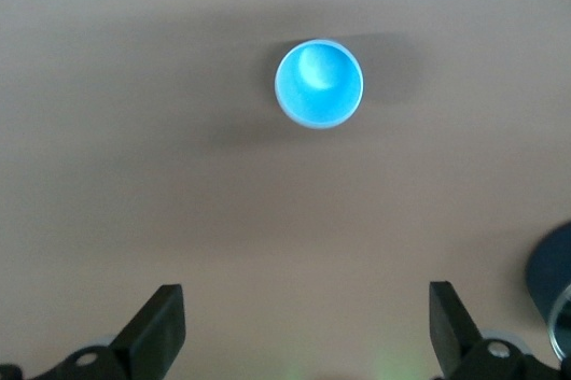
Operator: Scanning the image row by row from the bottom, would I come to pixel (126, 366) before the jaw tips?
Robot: yes
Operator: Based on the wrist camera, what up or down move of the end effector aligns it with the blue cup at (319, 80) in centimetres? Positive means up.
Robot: 8.6
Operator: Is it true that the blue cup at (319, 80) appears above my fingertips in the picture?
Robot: yes
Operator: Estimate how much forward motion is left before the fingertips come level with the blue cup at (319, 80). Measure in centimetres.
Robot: 28.6
